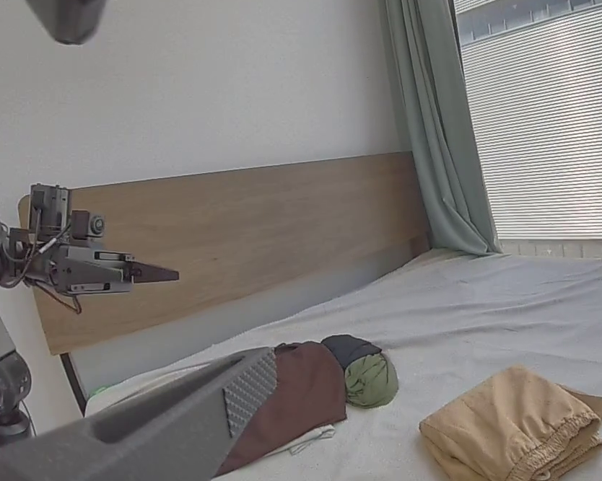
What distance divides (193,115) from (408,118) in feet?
2.872

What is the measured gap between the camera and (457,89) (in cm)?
135.0

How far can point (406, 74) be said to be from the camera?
1475 millimetres

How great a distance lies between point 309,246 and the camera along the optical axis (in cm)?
137.7

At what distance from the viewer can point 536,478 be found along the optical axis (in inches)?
15.31

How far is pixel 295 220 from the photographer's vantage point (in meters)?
1.350

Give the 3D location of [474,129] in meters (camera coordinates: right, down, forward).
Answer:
(0.734, -0.475, 1.448)

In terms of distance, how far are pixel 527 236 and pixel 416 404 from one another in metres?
1.050

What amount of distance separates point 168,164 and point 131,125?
0.155 metres

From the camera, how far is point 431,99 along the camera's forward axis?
4.700 ft

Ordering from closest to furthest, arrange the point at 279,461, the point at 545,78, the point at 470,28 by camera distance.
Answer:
the point at 279,461, the point at 545,78, the point at 470,28

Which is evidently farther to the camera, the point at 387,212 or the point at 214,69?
the point at 387,212

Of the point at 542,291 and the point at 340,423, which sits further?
the point at 542,291

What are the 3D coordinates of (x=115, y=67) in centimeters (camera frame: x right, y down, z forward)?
(-57.8, -46.6, 104.7)

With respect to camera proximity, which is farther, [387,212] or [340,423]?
[387,212]

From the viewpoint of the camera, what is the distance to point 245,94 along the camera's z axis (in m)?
1.273

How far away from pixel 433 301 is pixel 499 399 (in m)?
0.590

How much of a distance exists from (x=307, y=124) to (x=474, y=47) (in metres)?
0.823

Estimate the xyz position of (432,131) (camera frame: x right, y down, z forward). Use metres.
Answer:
(0.536, -0.453, 1.457)

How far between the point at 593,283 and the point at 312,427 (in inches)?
34.41

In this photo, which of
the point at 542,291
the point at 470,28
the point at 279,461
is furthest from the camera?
the point at 470,28

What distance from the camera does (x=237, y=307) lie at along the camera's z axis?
48.77 inches

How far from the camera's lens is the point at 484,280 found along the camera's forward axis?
117.1 cm
